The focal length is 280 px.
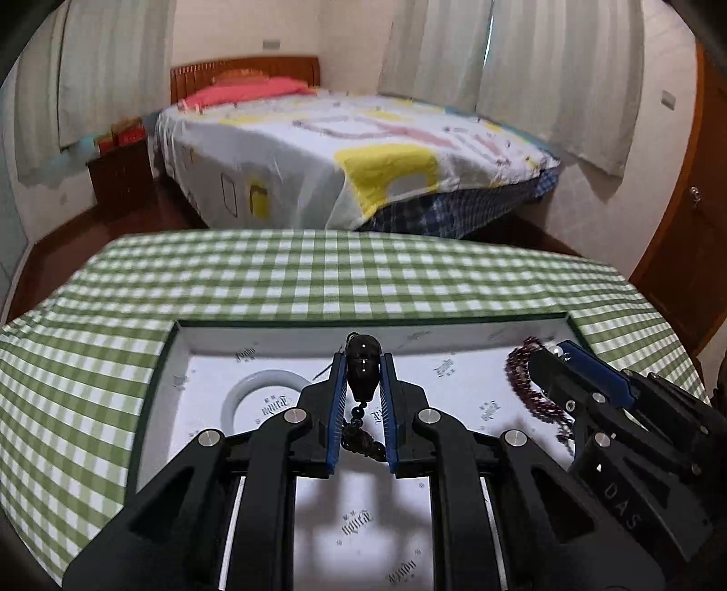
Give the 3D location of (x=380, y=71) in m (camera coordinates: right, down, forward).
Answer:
(0.132, -1.716, 1.661)

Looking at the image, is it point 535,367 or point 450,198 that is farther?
point 450,198

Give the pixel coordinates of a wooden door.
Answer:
[690, 254]

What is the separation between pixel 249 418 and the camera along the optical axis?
0.516 feet

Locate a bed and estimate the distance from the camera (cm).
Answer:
(355, 150), 37.7 cm

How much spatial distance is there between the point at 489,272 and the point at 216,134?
0.744 meters

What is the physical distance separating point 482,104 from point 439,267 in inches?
61.49

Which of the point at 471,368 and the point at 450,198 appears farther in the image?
the point at 450,198

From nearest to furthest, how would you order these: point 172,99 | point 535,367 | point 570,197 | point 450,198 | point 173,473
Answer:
1. point 173,473
2. point 535,367
3. point 450,198
4. point 570,197
5. point 172,99

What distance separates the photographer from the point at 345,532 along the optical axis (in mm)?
112

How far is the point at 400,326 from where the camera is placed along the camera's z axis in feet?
0.633

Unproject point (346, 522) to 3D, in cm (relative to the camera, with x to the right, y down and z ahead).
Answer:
(-1.0, 12.7, 11.7)

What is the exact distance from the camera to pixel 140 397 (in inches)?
5.92

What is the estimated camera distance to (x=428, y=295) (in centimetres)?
28.4

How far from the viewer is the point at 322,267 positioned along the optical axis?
1.007 ft

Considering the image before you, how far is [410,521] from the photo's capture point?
119mm

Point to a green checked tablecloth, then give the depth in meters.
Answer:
(317, 272), 0.300 meters

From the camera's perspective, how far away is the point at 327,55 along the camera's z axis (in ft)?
6.140

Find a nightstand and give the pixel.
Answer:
(121, 177)

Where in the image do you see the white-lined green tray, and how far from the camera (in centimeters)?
[272, 334], 18.3 centimeters

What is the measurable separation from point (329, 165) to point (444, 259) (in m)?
0.197

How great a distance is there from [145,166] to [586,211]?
2708 millimetres

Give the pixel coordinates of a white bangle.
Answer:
(255, 395)
